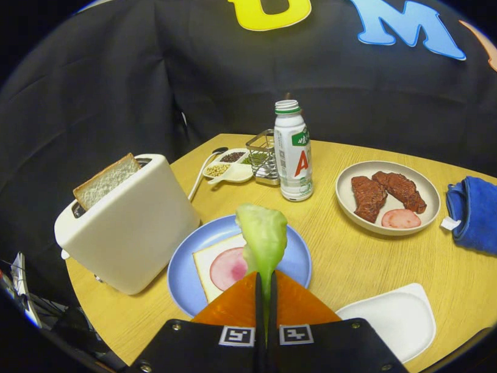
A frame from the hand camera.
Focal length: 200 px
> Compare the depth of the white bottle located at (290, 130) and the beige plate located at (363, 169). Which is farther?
The beige plate
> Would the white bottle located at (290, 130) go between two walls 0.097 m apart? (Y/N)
Y
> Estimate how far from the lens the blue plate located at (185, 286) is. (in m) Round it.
0.24 m
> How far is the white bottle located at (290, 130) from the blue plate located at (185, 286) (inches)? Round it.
12 in
